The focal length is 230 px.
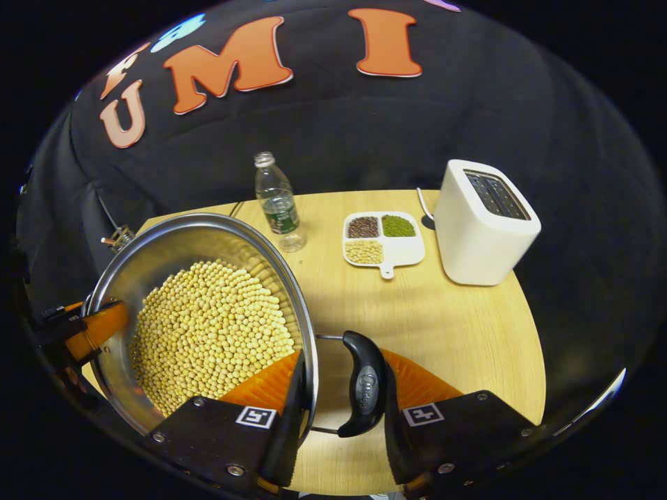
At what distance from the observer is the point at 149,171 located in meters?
0.643

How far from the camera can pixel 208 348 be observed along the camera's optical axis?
171 millimetres

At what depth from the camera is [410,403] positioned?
0.247ft

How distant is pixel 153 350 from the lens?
0.165 m

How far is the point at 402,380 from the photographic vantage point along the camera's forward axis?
0.097 meters

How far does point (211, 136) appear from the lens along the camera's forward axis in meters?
0.581

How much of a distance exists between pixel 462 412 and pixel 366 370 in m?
0.061

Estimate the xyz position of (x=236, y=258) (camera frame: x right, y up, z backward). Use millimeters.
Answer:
(-96, -8, -213)

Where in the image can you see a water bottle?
(278, 201)

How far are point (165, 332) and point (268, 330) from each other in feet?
0.417

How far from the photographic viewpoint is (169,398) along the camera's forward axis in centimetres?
13.0

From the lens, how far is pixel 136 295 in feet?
0.623

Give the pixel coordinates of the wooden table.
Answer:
(460,333)

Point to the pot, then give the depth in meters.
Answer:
(168, 243), 0.199 meters

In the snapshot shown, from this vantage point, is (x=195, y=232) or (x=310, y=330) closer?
(x=310, y=330)

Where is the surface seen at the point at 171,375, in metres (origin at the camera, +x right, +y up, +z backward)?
(-0.162, -0.136, -0.150)

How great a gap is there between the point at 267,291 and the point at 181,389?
5.81 inches

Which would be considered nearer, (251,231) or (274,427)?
(274,427)

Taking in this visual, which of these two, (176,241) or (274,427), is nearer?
(274,427)

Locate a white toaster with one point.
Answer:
(484, 222)

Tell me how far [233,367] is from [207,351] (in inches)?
1.29
